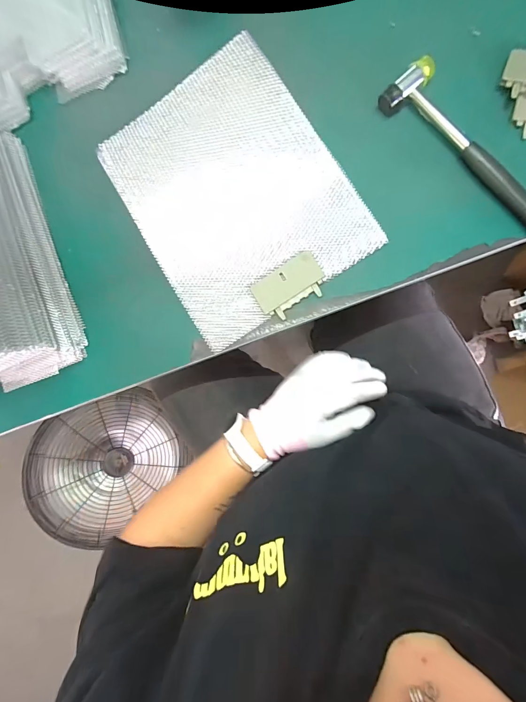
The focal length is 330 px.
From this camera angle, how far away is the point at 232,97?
0.418 metres

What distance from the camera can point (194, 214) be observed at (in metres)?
0.424

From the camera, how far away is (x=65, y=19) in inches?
15.94

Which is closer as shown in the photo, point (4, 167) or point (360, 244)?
point (360, 244)

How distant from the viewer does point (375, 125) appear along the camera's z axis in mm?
392

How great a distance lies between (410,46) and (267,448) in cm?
49.3

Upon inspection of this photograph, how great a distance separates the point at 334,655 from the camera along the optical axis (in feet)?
0.628

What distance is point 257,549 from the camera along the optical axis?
26.2cm

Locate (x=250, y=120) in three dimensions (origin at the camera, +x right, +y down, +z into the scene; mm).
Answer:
(-16, -290, 412)

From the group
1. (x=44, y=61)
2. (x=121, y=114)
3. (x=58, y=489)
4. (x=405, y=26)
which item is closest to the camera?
(x=405, y=26)

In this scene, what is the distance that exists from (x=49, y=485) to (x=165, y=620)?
800 mm

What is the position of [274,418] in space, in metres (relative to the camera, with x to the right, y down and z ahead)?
(0.014, 0.080, 0.384)

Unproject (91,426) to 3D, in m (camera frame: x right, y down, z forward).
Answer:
(-0.492, 0.218, 0.939)

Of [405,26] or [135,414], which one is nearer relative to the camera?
[405,26]

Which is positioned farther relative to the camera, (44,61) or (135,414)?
(135,414)

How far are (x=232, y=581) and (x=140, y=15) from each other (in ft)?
2.151

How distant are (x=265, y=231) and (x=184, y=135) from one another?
17.2 centimetres

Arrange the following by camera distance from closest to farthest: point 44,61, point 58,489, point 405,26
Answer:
point 405,26
point 44,61
point 58,489

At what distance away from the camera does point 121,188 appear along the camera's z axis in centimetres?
43.6

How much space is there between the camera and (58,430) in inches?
35.20

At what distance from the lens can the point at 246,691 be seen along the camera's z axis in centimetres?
18.7

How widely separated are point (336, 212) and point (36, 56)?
1.401ft

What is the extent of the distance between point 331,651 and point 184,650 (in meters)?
0.098
